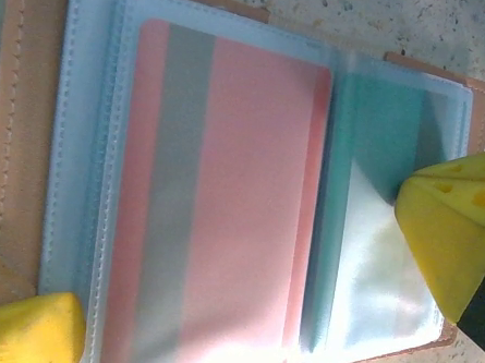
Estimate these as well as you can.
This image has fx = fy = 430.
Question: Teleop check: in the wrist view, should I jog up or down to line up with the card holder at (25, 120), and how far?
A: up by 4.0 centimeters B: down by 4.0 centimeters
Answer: A

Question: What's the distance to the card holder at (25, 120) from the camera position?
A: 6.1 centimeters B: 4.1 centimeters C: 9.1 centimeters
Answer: C

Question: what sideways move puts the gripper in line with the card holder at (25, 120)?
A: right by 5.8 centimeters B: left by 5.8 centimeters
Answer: B

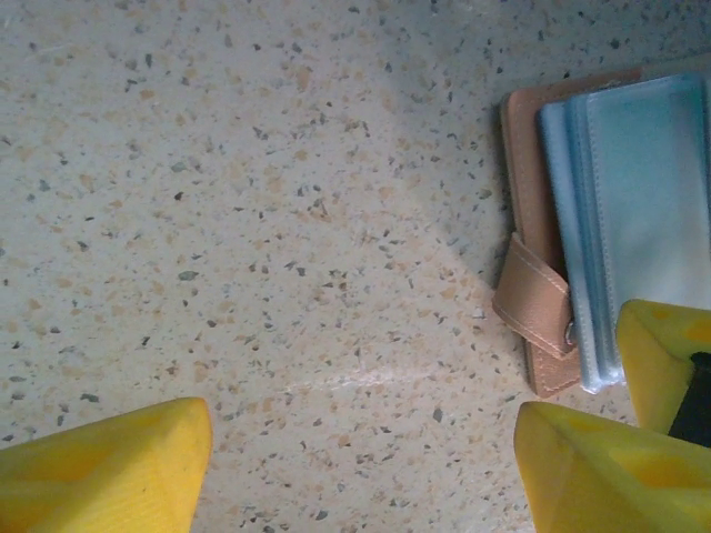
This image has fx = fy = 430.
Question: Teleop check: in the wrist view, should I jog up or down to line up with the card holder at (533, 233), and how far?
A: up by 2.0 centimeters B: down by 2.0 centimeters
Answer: A

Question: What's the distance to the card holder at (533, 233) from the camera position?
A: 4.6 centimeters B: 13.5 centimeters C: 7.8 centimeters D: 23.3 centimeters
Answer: B

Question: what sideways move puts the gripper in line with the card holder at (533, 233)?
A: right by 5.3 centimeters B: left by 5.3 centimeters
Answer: A

